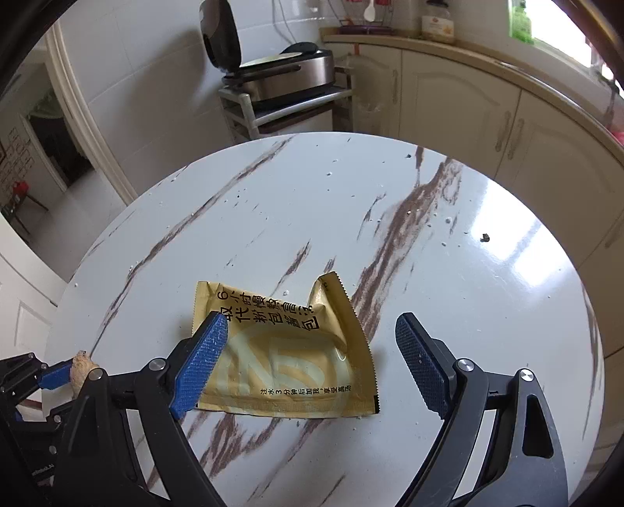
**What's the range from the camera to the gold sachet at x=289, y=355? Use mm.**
111 millimetres

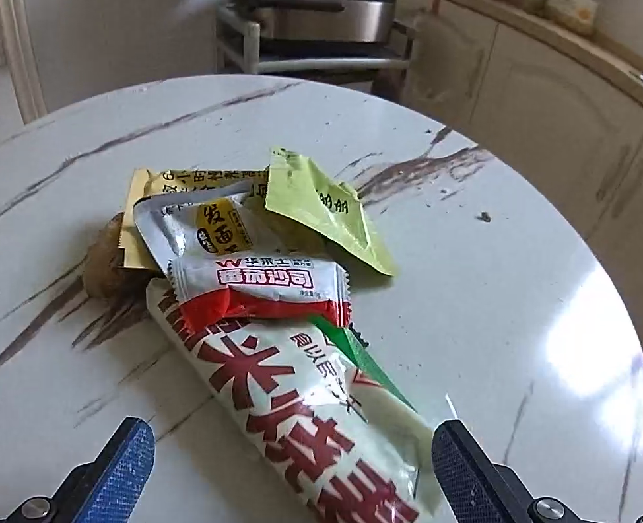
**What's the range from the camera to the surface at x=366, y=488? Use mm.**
106 millimetres

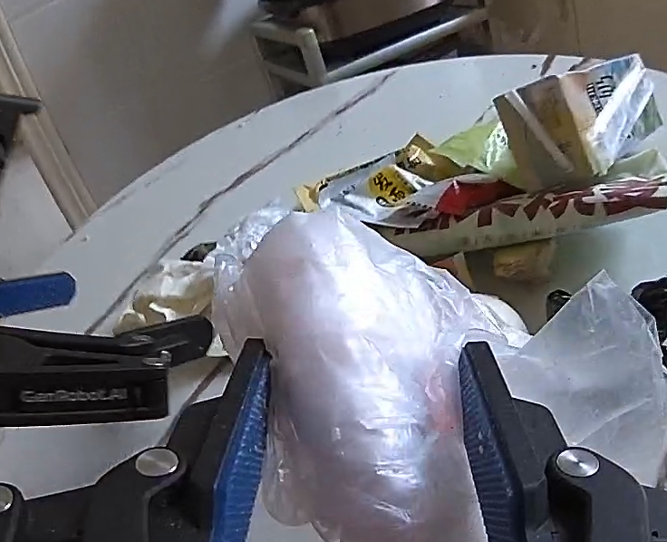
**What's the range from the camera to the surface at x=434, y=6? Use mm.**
953 millimetres

